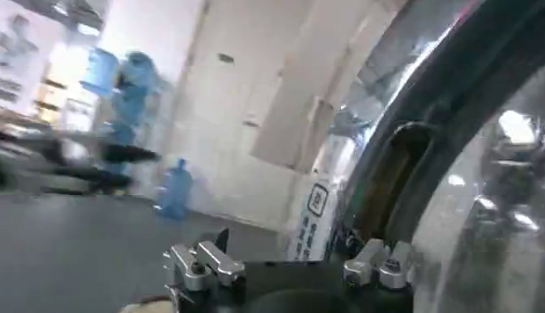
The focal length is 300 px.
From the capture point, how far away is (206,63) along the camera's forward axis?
10.566ft

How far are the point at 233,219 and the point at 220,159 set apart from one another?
66.3 centimetres

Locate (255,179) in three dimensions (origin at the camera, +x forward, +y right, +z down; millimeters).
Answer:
(3223, -185, 249)

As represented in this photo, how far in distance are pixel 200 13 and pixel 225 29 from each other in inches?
12.28

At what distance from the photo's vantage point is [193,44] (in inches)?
126.49

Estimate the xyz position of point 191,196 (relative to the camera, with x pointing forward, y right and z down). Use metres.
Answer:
(3.197, -0.872, 0.432)

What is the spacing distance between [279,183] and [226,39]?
1.66 meters

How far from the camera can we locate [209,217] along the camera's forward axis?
3269mm

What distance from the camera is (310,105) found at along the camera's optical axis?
147.5 cm

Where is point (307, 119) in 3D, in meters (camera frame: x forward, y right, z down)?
(1.496, 0.175, -0.185)

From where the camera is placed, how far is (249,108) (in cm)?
322.8

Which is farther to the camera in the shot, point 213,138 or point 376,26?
point 213,138

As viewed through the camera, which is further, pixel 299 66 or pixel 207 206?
pixel 207 206

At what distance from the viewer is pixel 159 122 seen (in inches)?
125.20

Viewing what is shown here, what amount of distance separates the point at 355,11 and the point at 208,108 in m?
2.15

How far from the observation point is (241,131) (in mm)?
3224

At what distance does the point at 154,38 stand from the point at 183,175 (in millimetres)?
1497

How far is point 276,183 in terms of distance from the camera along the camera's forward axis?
3.24 meters

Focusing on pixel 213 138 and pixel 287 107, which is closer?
pixel 287 107

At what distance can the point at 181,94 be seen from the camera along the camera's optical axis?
320.0 centimetres

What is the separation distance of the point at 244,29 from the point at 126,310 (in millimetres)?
3097
